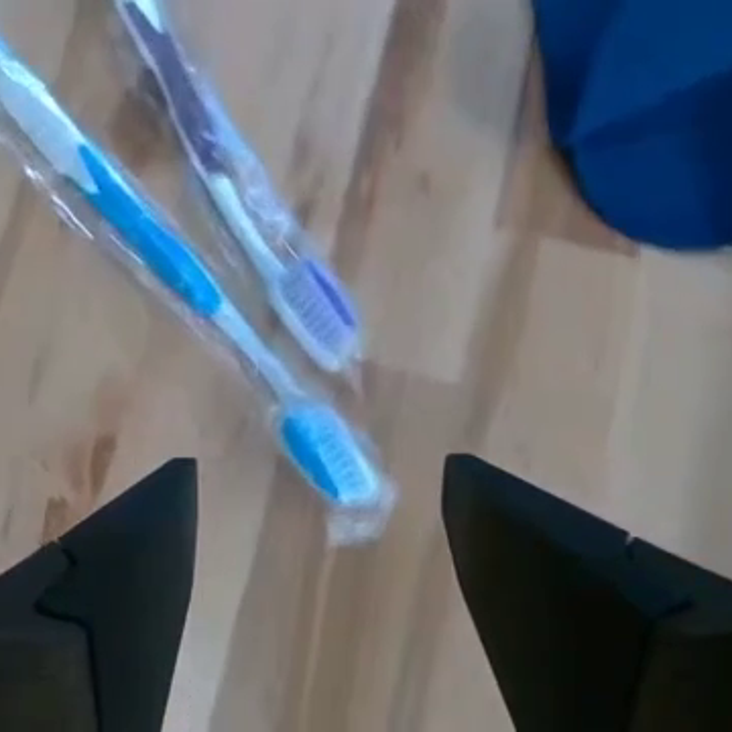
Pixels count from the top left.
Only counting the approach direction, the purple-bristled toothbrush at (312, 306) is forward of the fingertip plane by 80 mm.
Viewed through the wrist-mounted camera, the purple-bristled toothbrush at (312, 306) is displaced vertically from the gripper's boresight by 7 mm up.
